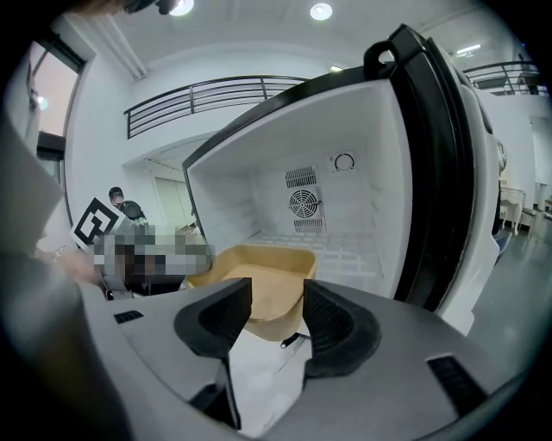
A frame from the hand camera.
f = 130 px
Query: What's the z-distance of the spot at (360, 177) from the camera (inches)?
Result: It's about 10.5 in away.
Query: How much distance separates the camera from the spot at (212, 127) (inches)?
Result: 80.2 in.
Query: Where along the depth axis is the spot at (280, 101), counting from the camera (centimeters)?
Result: The depth is 11.9 cm.
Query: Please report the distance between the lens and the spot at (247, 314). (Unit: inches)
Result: Approximately 3.9 in.
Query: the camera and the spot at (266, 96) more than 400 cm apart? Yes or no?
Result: No
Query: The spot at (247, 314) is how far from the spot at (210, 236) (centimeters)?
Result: Close to 25.8 cm.
